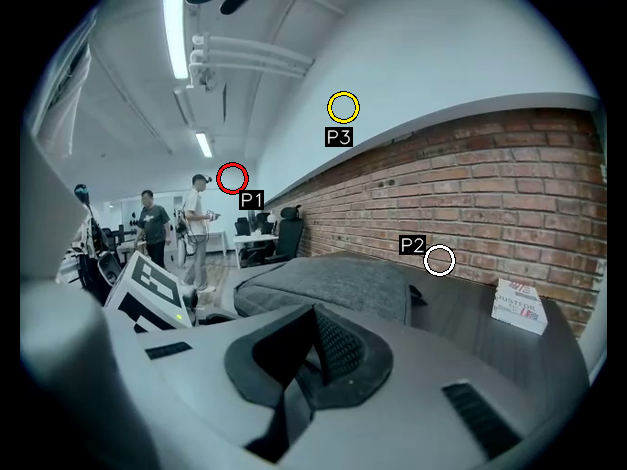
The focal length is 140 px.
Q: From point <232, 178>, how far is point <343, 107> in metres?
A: 4.19 metres.
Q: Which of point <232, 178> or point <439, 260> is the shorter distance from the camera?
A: Point <439, 260>.
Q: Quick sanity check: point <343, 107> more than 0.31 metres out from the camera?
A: Yes.
